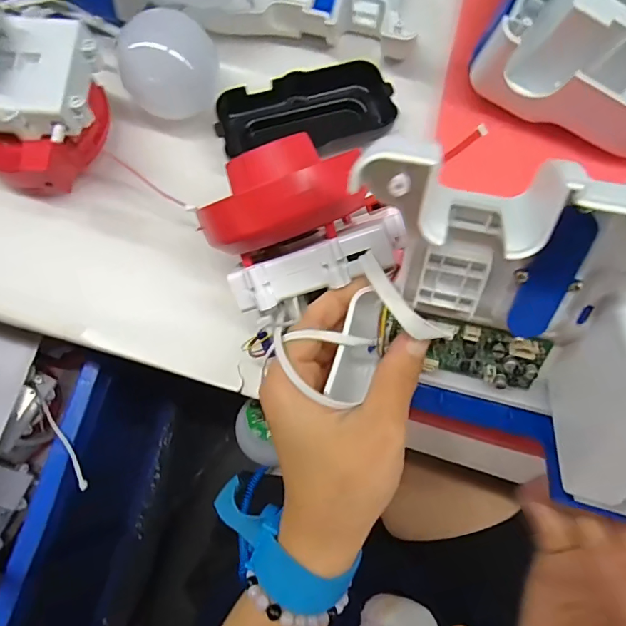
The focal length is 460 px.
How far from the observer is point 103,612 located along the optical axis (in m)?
0.65

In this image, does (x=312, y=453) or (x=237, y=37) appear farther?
(x=237, y=37)

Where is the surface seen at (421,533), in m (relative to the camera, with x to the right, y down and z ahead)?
(0.093, 0.189, 0.390)

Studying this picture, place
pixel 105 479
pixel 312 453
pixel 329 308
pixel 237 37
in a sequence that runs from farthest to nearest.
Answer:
1. pixel 105 479
2. pixel 237 37
3. pixel 329 308
4. pixel 312 453

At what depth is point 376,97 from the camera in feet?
0.98

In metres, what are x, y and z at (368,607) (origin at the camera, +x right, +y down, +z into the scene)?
(0.039, 0.206, 0.319)

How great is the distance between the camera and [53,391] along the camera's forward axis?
18.67 inches

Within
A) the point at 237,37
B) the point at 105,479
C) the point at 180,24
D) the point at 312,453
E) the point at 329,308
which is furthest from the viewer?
the point at 105,479

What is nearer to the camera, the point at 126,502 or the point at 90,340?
the point at 90,340

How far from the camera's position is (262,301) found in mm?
218

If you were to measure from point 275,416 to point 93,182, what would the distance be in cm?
20.7

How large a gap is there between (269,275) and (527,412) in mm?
137

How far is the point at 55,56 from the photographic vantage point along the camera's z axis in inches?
9.40

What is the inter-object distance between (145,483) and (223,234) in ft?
1.90

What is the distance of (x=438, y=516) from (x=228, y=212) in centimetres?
31.7

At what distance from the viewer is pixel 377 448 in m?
0.18

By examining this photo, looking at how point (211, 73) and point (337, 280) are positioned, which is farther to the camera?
point (211, 73)

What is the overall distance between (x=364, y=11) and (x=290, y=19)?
57 mm

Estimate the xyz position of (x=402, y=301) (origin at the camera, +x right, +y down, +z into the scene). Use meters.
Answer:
(0.037, -0.005, 0.187)

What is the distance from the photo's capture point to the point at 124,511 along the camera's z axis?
655mm

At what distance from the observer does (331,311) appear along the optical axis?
207mm

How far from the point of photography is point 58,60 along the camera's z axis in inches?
9.37

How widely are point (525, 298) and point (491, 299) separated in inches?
0.58
